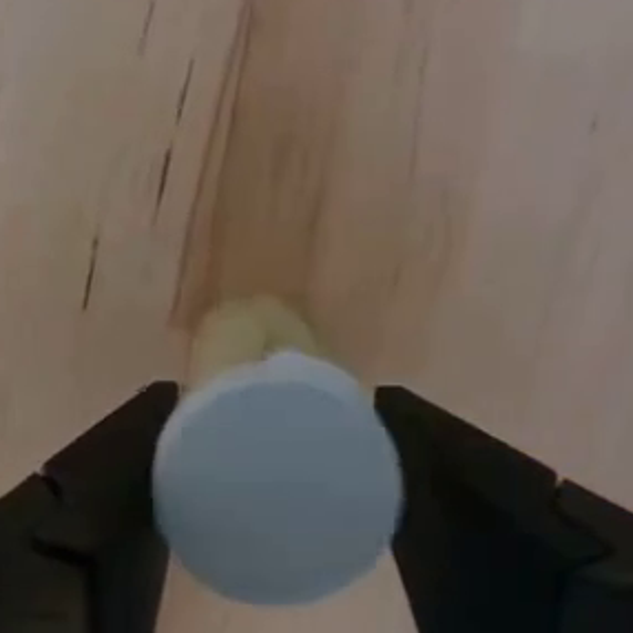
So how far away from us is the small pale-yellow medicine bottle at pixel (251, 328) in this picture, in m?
0.12 metres

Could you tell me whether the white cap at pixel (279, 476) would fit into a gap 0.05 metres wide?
Yes

